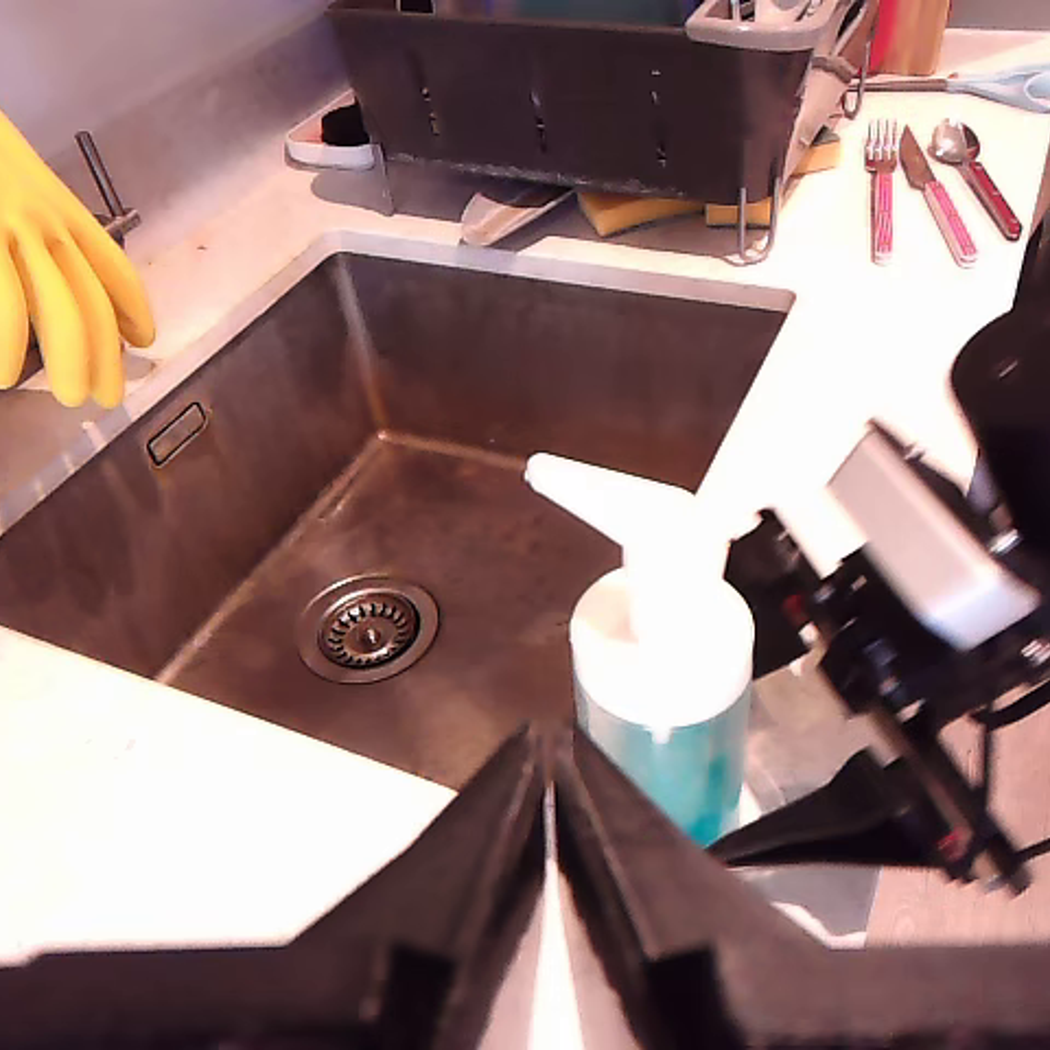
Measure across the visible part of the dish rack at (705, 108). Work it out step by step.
Actual span ≈ 33.6 cm
Opposite edges: (370, 131), (817, 131)
Span in the image = 817 - 370 = 447 px
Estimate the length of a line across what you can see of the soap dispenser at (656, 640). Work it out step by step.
Actual span ≈ 5.9 cm
Opposite edges: (574, 659), (751, 620)
Span in the image = sqrt((751 - 574)^2 + (659 - 620)^2) = 181 px
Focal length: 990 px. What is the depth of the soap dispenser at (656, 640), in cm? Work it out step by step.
Distance from the camera = focal length * actual span / span in the image = 990 * 5.9 / 181 = 32.3 cm
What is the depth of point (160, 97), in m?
0.79
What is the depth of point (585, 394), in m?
0.82
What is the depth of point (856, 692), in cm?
34.7
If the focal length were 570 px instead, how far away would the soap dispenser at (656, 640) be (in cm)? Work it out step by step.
Distance from the camera = focal length * actual span / span in the image = 570 * 5.9 / 181 = 18.6 cm
